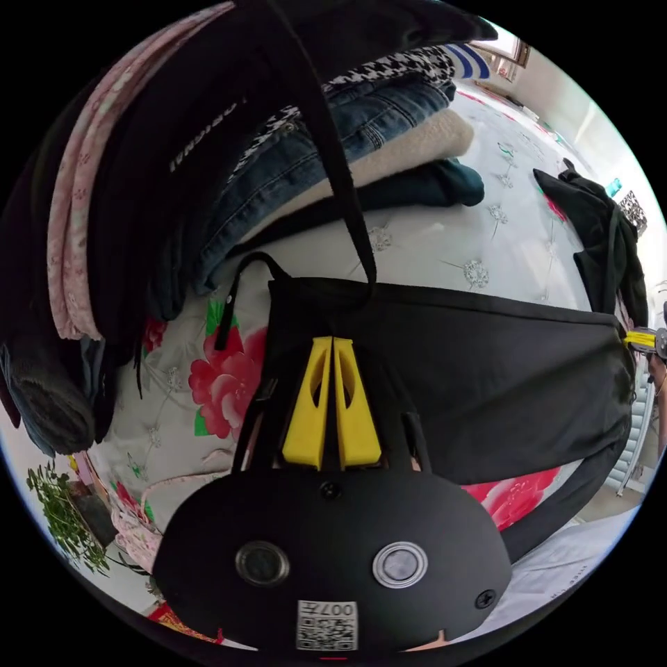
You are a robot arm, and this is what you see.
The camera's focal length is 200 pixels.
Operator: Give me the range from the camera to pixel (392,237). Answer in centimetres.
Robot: 23.9 centimetres
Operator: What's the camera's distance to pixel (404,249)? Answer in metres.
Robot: 0.236 metres
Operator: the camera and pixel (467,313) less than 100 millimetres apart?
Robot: no
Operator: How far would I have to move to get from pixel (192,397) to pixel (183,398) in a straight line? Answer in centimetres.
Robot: 2.3 centimetres
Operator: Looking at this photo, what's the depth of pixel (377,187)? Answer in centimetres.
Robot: 20.8 centimetres
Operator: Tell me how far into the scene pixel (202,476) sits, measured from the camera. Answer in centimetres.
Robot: 22.5 centimetres
